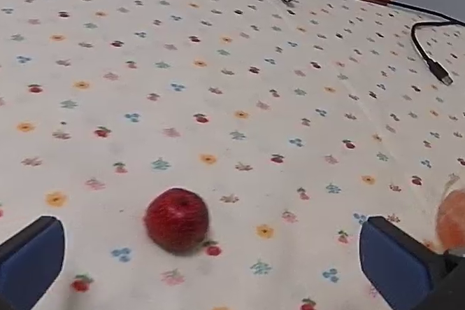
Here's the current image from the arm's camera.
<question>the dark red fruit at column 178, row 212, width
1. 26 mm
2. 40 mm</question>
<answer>1.</answer>
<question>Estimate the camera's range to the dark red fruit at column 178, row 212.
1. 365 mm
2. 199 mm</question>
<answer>2.</answer>
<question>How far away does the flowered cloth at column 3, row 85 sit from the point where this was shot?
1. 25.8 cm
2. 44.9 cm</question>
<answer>1.</answer>
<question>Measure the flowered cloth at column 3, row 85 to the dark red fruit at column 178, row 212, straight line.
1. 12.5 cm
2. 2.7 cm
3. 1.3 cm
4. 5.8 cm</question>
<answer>1.</answer>
